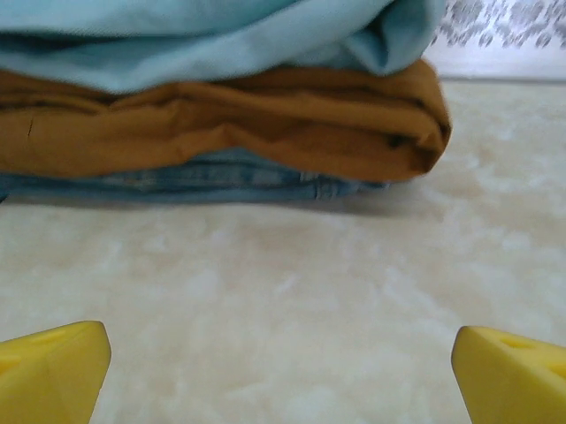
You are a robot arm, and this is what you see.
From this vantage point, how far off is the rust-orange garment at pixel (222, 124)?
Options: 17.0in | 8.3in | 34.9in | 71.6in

8.3in

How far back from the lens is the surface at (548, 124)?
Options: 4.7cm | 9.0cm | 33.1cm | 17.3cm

33.1cm

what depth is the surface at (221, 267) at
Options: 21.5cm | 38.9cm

21.5cm

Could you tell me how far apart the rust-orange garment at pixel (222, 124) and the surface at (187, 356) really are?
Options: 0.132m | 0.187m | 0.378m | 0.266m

0.132m

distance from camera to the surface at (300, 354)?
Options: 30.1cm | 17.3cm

17.3cm

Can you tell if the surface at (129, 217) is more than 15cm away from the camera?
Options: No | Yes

Yes

